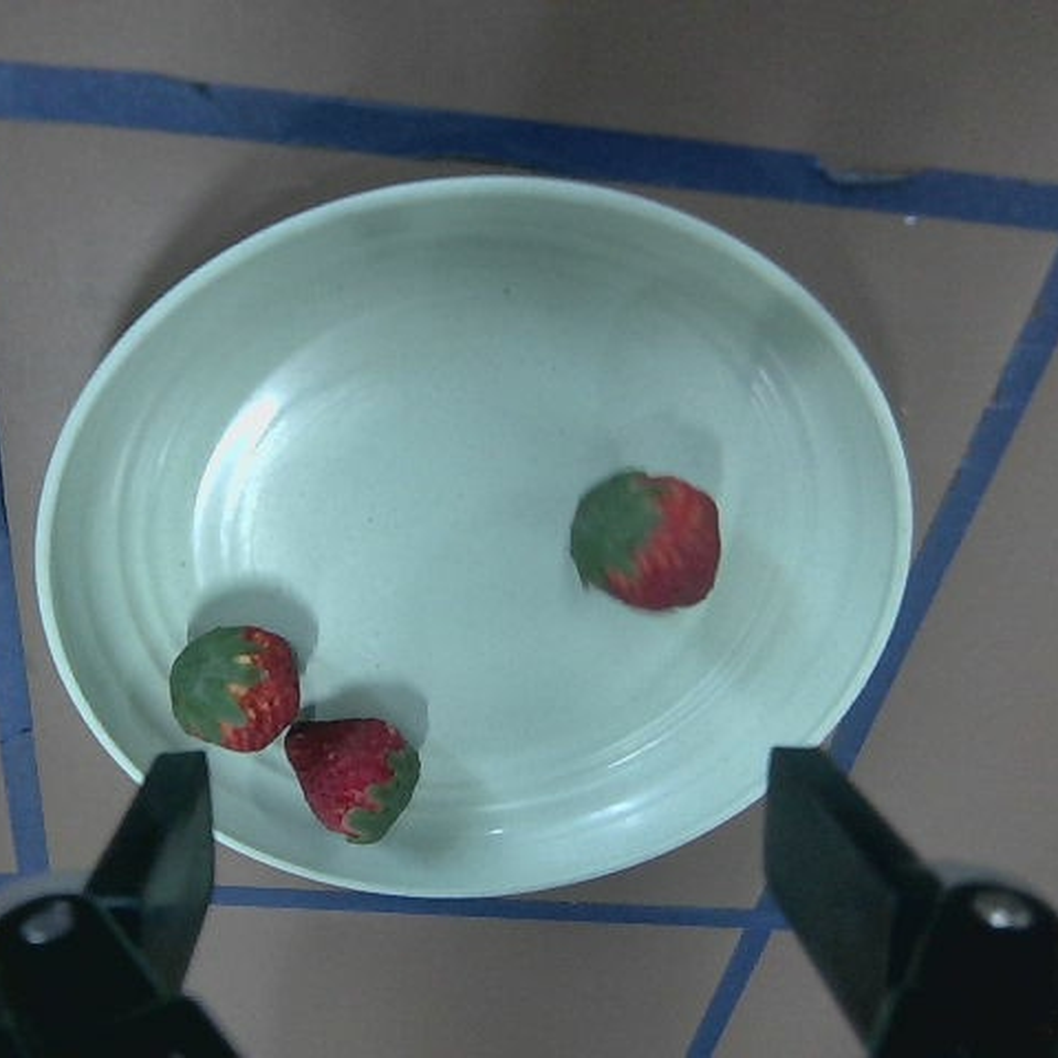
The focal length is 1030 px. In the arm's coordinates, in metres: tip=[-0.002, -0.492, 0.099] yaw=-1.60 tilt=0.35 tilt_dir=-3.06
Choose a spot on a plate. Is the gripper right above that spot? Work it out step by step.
Plate: pixel (340, 446)
Where the gripper would land: (453, 476)
Error right in the image ≈ -0.026 m
Error up in the image ≈ 0.009 m
Image right, in the arm's axes = (cos(yaw), sin(yaw)) = (cos(-1.60), sin(-1.60)) = (-0.029, -1.000)
Image up, in the arm's axes = (-sin(yaw), cos(yaw)) = (1.000, -0.029)
Move = error right × image right + error up × image up = -0.026 × (-0.029, -1.000) + 0.009 × (1.000, -0.029) = (0.010, 0.026) m
Target = tip + move = (-0.002, -0.492) + (0.010, 0.026) = (0.008, -0.466) m
Distance to move = √(0.010² + 0.026²) = 0.028 m
Lined up (within 0.02 m)? 0.028 ≥ 0.02, so no
